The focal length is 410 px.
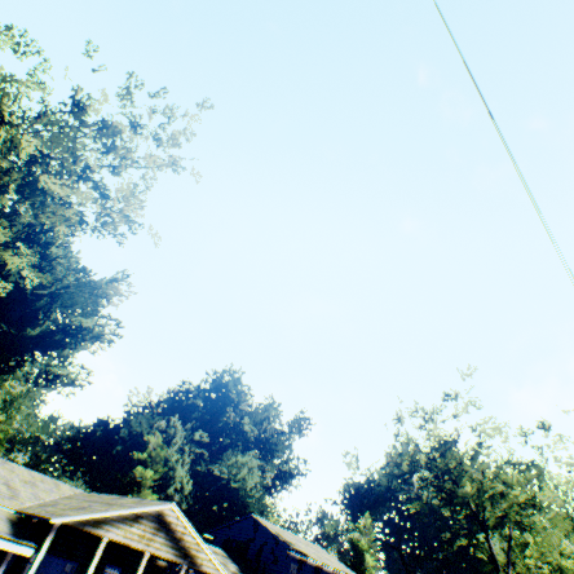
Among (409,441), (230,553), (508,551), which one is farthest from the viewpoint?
(409,441)

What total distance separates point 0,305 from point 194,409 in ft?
96.8

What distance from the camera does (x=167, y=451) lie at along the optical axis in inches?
2116

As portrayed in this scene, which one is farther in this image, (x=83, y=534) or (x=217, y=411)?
(x=217, y=411)

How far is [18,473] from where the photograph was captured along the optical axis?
26532 mm

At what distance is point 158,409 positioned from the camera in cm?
6857

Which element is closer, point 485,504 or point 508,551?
point 485,504

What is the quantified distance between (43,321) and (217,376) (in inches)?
1009

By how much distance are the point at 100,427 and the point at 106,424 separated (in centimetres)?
81

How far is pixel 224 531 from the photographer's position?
44784mm

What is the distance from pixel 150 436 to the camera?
165 ft

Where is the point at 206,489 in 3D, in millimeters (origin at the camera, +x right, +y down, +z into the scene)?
(-11026, 27622, 60734)

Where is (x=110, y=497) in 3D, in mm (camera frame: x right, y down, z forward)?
(-10446, 12350, 26472)

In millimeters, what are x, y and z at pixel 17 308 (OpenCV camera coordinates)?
(-32919, 2347, 52692)

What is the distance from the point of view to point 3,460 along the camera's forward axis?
27071mm

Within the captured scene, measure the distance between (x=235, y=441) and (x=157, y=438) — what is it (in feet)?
47.0

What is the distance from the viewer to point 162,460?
48673 millimetres

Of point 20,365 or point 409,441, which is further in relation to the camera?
point 20,365

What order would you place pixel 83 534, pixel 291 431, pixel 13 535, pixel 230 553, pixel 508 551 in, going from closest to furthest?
pixel 13 535 → pixel 83 534 → pixel 508 551 → pixel 230 553 → pixel 291 431

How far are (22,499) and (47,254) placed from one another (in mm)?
31104

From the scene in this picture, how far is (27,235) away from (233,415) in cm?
3664

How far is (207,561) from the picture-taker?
978 inches

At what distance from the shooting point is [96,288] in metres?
50.5
